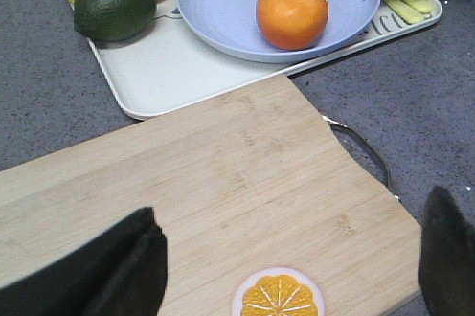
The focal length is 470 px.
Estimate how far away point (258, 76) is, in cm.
47.4
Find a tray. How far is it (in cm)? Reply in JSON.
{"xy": [165, 71], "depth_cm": 47.7}
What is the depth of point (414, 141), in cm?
41.7
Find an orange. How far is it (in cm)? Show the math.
Location: (290, 8)
Opposite edges: (257, 13), (327, 13)
Apparent size = 327 − 257 = 70 px
True size ≈ 7.2 cm
Distance from the camera = focal length × true size / apparent size = 470 × 7.2 / 70 = 48.3 cm
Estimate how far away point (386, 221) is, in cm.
34.5
